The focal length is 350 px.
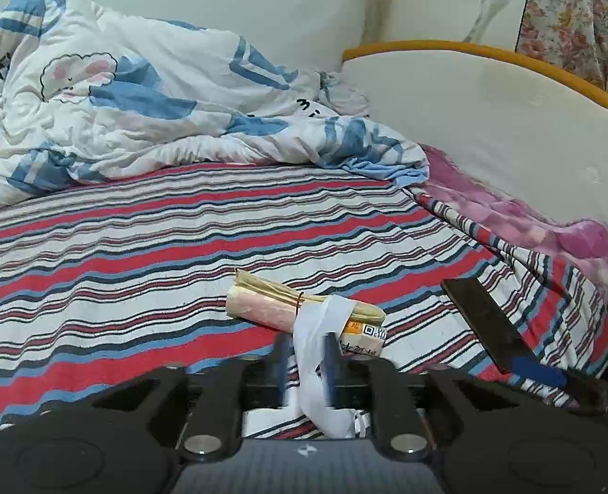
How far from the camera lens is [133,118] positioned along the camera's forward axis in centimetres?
61.4

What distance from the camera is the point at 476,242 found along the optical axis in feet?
1.891

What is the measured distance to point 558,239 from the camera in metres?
0.610

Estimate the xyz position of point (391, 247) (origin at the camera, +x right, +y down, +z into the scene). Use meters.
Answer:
(0.132, 0.000, 0.520)

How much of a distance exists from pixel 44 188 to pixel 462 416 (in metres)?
0.683

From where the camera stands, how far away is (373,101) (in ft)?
4.281

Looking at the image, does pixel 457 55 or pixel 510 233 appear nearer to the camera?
pixel 510 233

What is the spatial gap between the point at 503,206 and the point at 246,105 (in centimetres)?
69.0

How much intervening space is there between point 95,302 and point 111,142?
16.88 inches

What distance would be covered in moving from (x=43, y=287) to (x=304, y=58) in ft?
4.738

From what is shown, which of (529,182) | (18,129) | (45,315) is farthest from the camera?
(529,182)

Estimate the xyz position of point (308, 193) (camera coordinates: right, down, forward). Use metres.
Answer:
(0.009, -0.102, 0.662)

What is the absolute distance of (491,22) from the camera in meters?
0.935

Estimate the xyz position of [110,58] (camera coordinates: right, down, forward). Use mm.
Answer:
(-421, -413, 601)

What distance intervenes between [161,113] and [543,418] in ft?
2.515

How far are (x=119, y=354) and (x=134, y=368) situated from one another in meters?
0.022

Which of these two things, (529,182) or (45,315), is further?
(529,182)

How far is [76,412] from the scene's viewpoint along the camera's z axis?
60 millimetres

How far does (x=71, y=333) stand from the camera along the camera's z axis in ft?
0.832

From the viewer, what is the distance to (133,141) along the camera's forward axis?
628 mm

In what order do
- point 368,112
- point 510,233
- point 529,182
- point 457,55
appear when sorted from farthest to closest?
point 368,112 → point 457,55 → point 529,182 → point 510,233

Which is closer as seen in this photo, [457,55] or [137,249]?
[137,249]

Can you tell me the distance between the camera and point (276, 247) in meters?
0.473
